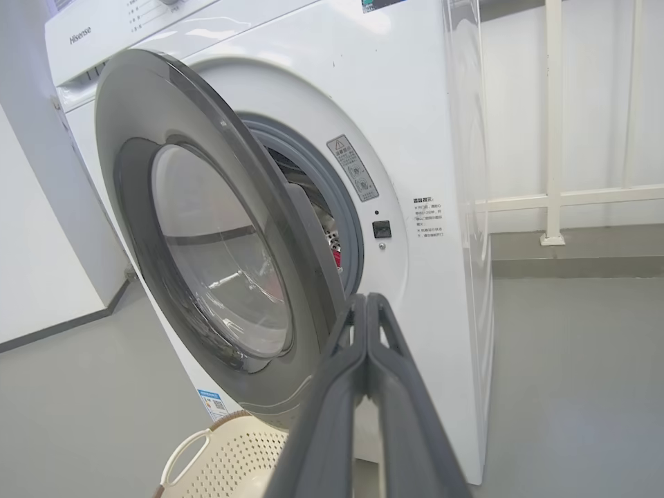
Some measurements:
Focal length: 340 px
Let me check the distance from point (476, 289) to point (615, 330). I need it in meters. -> about 0.566 m
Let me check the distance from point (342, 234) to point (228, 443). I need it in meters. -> about 0.452 m
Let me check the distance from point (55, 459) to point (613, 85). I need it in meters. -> about 1.635 m
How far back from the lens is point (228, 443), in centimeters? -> about 60.4 cm
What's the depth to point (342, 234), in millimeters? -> about 421 mm
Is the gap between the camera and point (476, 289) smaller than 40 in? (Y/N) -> Y
